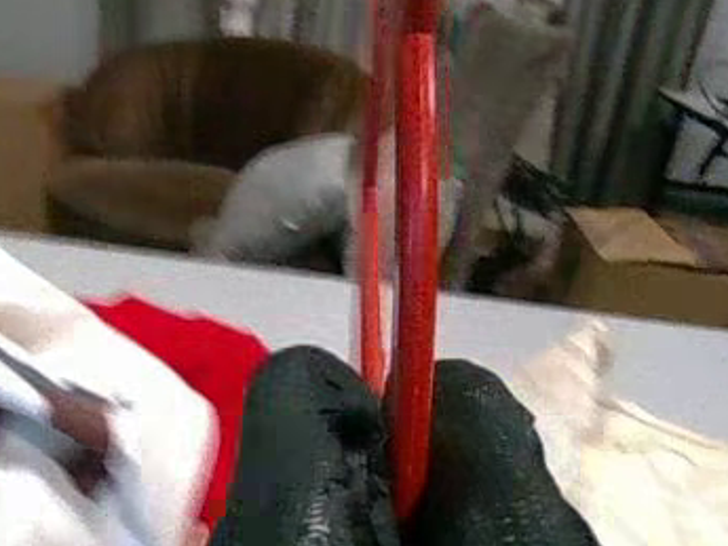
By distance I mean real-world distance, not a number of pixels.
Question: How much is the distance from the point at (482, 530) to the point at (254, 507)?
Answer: They're about 1.8 cm apart.

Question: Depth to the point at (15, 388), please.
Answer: Close to 24.7 cm.

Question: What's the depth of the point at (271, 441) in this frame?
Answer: Estimated at 7.2 cm.

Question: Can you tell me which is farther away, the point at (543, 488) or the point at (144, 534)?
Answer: Looks like the point at (144, 534).

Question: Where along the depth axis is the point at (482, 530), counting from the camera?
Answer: That's 6.5 cm.

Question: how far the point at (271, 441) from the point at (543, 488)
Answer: Roughly 2.3 cm.

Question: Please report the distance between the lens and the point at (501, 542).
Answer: That's 6.4 cm.

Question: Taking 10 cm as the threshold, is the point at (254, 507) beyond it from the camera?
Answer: no

